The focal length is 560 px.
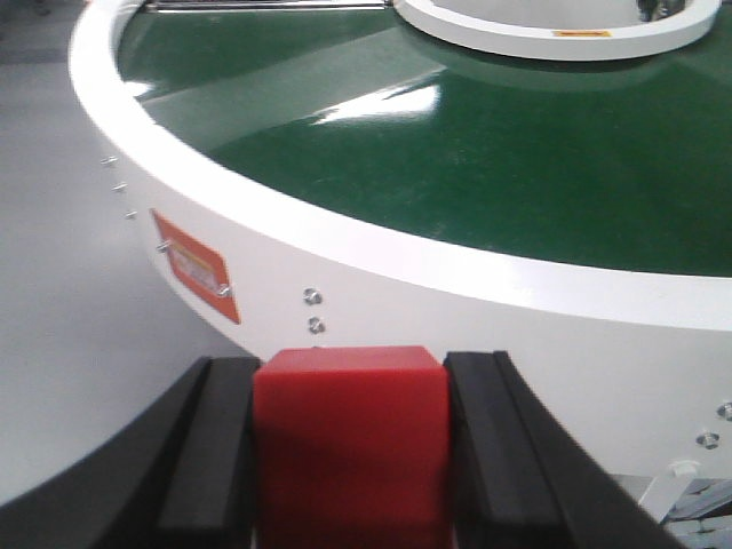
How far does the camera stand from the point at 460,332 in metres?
0.478

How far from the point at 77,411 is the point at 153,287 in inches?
16.90

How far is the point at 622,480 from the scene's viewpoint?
48.6 cm

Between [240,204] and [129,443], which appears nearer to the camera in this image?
[129,443]

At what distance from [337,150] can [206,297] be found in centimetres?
24.3

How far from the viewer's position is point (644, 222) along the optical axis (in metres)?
0.574

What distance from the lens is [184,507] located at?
7.3 centimetres

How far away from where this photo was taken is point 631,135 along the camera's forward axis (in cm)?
69.9

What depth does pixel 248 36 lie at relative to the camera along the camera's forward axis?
98.3 centimetres

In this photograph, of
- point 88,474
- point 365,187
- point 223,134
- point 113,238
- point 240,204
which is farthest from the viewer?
point 113,238

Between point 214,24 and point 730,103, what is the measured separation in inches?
32.53

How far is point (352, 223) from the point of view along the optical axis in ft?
1.710

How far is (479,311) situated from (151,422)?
1.290 feet

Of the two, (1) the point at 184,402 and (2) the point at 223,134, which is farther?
(2) the point at 223,134

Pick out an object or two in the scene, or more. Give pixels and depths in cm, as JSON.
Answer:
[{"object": "round green table", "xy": [514, 148], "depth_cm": 68.8}, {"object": "orange label", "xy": [198, 265], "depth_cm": 66.1}, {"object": "red block", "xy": [350, 456], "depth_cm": 9.8}]

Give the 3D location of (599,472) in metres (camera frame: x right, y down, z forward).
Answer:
(0.035, 0.032, 0.082)

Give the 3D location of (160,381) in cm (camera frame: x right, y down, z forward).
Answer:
(-49.0, 33.8, 145.1)

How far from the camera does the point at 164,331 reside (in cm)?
158.4
